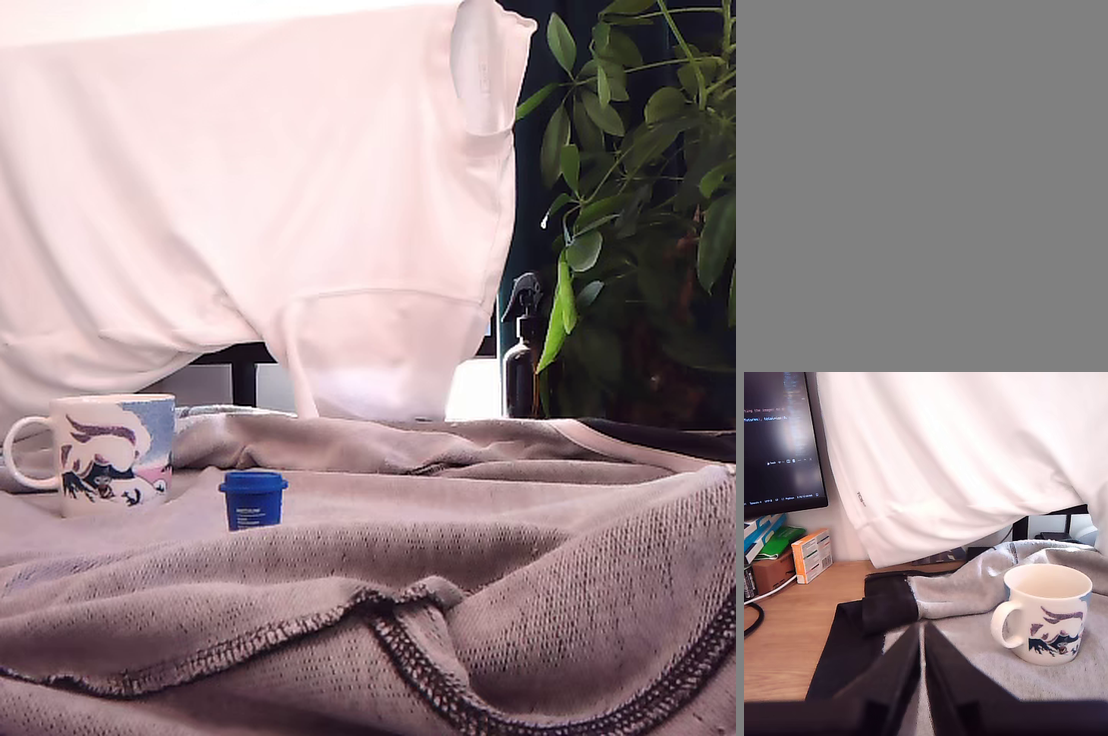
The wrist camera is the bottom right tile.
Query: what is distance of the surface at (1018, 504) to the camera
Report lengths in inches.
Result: About 21.2 inches from the camera.
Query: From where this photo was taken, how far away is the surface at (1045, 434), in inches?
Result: The depth is 19.0 inches.
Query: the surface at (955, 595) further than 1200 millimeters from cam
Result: nope
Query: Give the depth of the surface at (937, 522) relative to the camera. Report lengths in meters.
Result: That's 0.572 meters.
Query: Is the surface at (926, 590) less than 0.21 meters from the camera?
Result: nope
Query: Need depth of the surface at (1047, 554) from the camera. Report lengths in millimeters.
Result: Roughly 564 millimeters.
